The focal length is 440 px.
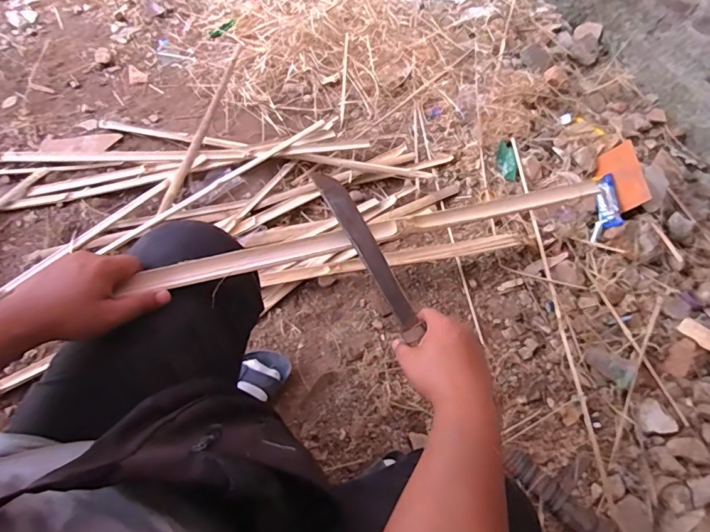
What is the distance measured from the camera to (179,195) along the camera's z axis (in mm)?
1056

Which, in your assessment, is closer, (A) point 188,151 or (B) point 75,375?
(B) point 75,375

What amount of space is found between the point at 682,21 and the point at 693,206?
54.5 centimetres

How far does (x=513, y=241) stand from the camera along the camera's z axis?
102.8 centimetres

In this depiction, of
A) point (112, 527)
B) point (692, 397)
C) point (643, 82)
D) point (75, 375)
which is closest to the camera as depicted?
point (112, 527)

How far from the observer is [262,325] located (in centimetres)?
92.0

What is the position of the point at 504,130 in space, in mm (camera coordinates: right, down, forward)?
(404, -366, 1198)

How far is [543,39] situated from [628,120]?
393mm

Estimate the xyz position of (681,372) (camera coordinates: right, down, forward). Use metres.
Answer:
(0.698, 0.228, 0.947)

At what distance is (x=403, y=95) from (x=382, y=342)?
741mm

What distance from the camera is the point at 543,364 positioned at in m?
0.958

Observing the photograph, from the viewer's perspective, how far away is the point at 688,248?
1112mm

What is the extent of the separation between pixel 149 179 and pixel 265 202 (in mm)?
281

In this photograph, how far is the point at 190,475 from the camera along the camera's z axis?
32.9 centimetres

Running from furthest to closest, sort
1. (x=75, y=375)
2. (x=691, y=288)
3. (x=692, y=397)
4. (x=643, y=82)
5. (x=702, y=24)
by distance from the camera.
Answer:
(x=643, y=82)
(x=702, y=24)
(x=691, y=288)
(x=692, y=397)
(x=75, y=375)

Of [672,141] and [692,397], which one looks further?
[672,141]

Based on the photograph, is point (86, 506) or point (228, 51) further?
point (228, 51)

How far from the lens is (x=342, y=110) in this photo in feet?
4.143

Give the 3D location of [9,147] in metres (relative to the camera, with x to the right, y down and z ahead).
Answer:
(-0.843, -0.290, 1.081)

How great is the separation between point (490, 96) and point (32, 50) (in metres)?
1.334

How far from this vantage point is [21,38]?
51.56 inches

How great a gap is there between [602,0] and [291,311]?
4.699 ft

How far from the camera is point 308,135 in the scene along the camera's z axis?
113.1cm
